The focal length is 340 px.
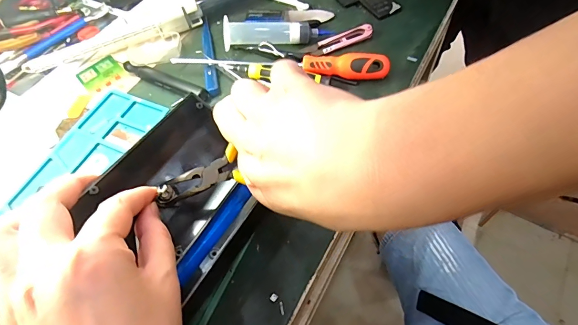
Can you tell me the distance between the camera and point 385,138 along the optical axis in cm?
13.4

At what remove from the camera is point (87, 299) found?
6.18 inches

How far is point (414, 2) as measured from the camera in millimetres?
460

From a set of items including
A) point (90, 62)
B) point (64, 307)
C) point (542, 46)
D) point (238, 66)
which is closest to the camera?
point (542, 46)

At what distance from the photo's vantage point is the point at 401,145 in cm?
13.0

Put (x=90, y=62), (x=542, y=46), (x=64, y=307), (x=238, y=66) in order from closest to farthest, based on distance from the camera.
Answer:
(x=542, y=46)
(x=64, y=307)
(x=238, y=66)
(x=90, y=62)

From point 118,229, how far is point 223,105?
0.335ft

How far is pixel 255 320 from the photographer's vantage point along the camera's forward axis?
0.27 meters

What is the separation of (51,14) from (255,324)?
1.617 feet

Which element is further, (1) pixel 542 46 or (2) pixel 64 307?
(2) pixel 64 307

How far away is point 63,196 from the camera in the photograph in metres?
0.20

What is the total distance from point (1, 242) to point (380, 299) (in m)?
0.95

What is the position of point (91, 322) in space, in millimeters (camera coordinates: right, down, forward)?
(-91, 74, 157)

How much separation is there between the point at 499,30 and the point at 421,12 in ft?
0.44

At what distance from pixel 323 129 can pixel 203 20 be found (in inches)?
15.28

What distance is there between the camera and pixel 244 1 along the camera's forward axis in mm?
495

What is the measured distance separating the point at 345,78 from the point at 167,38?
0.26 meters

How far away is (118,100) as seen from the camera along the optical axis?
16.03 inches

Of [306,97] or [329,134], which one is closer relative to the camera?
[329,134]

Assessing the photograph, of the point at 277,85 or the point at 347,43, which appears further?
the point at 347,43

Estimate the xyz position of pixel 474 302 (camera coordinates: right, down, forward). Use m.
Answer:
(0.266, 0.201, 0.487)

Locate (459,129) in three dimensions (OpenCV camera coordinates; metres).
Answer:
(0.061, -0.012, 0.122)

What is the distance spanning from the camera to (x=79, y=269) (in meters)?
0.16
